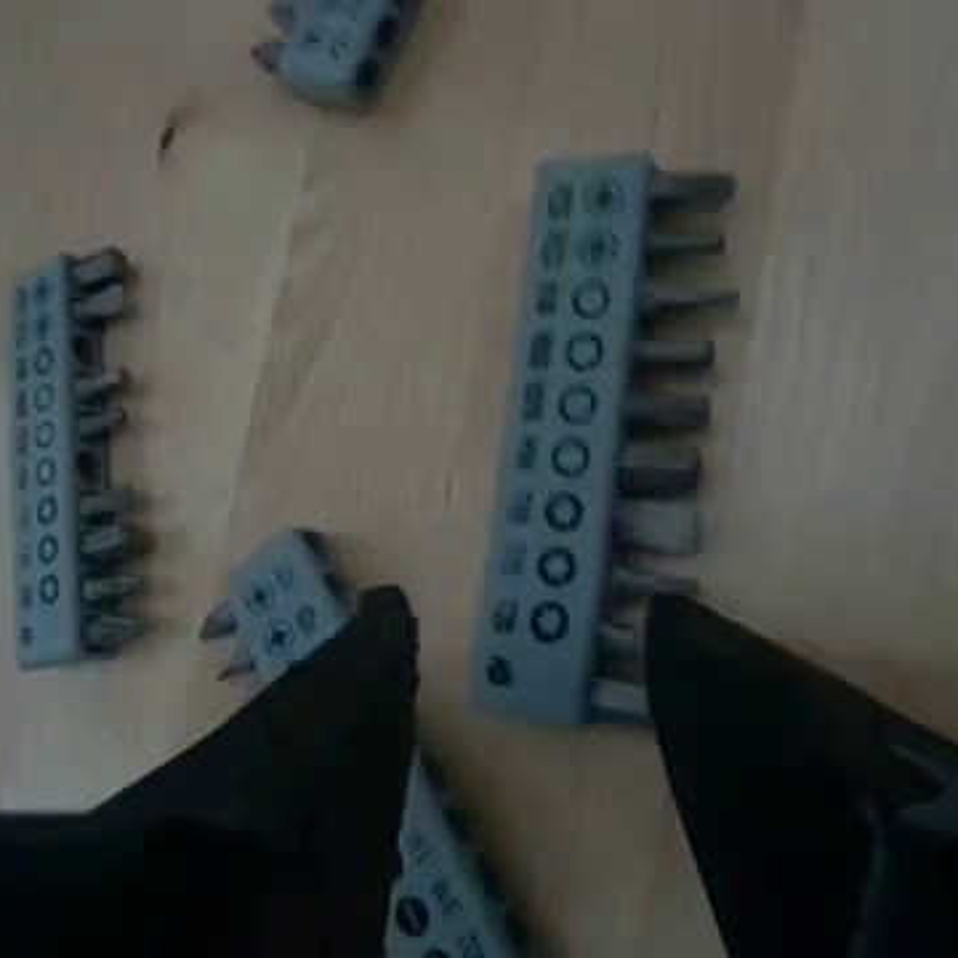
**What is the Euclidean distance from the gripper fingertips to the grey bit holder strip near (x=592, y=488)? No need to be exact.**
About 26 mm from the grey bit holder strip near (x=592, y=488).

